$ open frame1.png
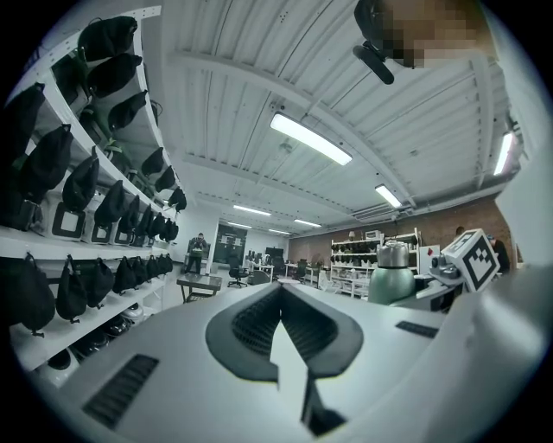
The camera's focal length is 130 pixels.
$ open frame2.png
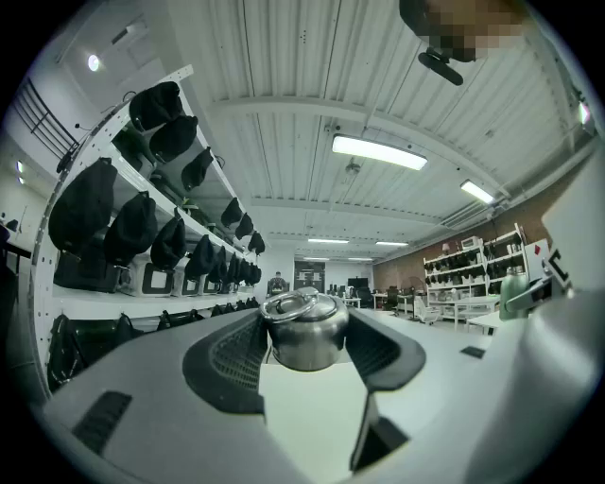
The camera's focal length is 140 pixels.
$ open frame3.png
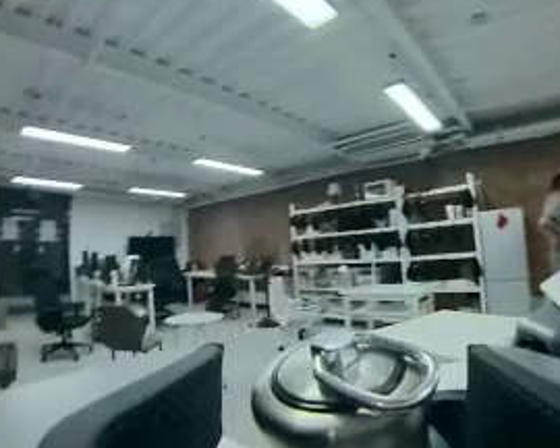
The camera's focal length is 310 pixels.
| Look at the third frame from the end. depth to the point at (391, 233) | 3.34 metres. |
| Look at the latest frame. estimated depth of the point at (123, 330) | 2.50 metres. |
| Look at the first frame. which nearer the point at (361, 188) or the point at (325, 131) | The point at (325, 131). |
